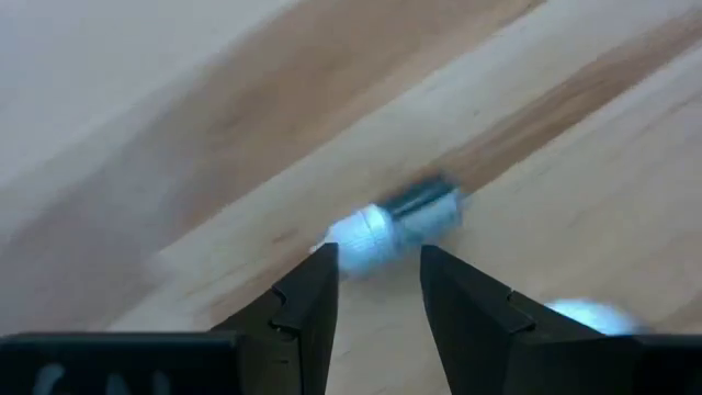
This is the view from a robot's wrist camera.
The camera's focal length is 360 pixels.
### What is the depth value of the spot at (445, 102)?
Roughly 4.8 in.

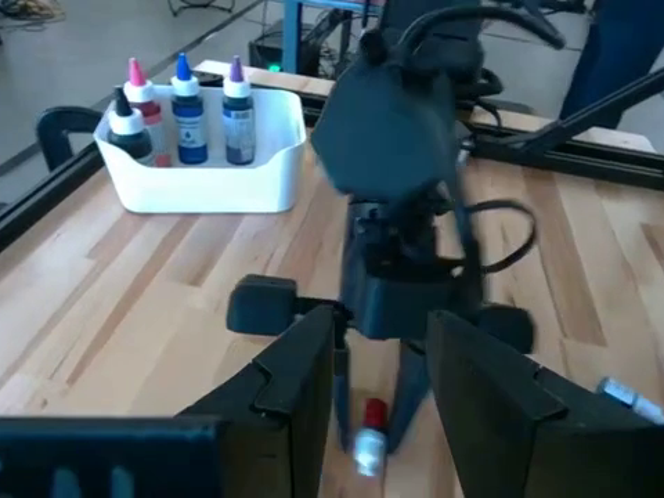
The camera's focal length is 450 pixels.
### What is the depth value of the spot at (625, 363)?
Roughly 14.5 in.

